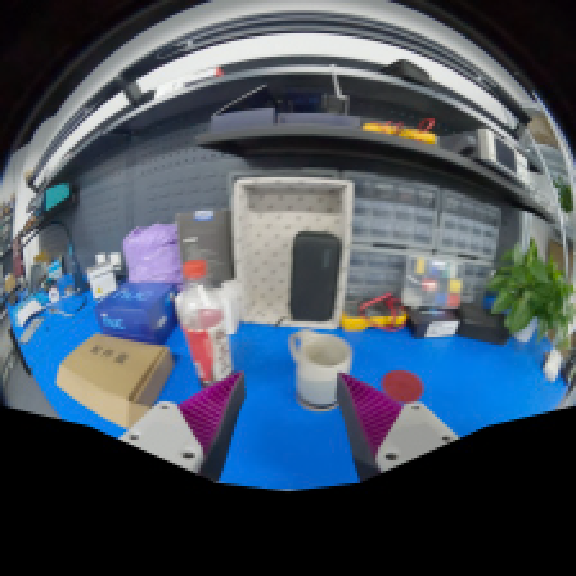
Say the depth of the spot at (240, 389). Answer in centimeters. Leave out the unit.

12.9

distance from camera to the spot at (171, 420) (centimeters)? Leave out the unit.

7.6

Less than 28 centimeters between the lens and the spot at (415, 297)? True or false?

false

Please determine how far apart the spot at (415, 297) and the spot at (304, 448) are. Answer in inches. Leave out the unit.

18.2

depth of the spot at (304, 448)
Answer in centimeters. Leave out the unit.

25.6

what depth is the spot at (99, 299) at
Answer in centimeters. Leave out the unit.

64.1

